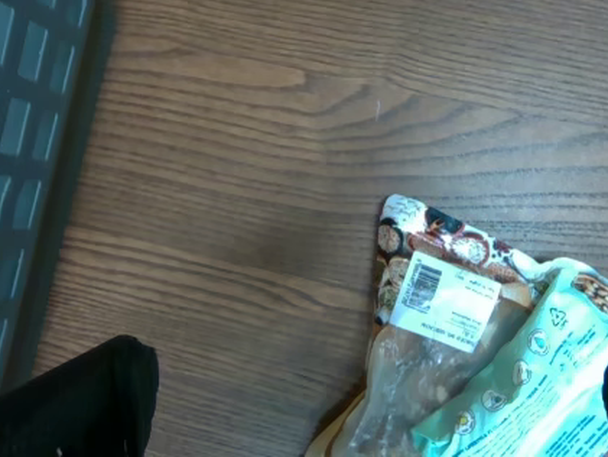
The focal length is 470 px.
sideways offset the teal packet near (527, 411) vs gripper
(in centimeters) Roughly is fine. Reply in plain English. Measured sideways from the fingers, the position of the teal packet near (527, 411) is 7 centimeters right.
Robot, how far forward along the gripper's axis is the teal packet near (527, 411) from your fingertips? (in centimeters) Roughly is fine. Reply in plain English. Ignoring sideways offset, the teal packet near (527, 411) is ahead of the fingertips along the approach axis by 8 centimeters.
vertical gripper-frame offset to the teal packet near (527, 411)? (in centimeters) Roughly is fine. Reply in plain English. For the arm to point straight at the teal packet near (527, 411), its up/down shift in the gripper's own frame is 12 centimeters down.
